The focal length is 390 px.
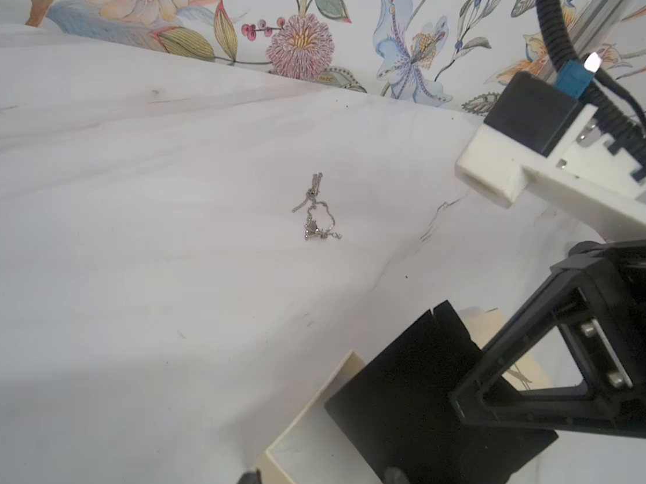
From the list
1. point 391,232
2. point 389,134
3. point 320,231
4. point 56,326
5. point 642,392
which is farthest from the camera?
point 389,134

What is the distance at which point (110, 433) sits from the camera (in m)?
0.196

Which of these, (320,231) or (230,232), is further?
(320,231)

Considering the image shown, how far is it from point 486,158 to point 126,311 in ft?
0.718

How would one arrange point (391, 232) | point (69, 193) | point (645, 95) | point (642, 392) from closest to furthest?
1. point (642, 392)
2. point (69, 193)
3. point (391, 232)
4. point (645, 95)

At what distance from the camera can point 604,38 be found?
65.2cm

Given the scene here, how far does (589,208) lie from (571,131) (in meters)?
0.030

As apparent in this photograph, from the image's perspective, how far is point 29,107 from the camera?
0.324 m

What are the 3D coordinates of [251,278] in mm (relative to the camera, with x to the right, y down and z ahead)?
(-54, 27, 295)

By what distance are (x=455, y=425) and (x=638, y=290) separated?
8.9 cm

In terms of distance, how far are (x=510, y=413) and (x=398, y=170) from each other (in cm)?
34.9

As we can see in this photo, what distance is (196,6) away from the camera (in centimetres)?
44.8

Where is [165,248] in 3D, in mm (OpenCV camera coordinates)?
(-114, 5, 285)

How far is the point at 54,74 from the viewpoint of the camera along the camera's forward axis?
0.360 metres

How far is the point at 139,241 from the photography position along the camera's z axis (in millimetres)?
280

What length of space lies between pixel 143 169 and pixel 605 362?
0.328 m

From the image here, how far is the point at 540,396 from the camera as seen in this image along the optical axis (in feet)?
0.556

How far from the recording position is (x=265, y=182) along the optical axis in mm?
374

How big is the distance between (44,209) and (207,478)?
0.658 ft

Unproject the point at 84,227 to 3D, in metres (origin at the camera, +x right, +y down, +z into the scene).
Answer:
(-0.164, -0.008, 0.271)

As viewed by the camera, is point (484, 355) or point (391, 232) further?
point (391, 232)

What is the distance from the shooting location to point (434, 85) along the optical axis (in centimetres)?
65.2

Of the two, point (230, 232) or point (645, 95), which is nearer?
point (230, 232)
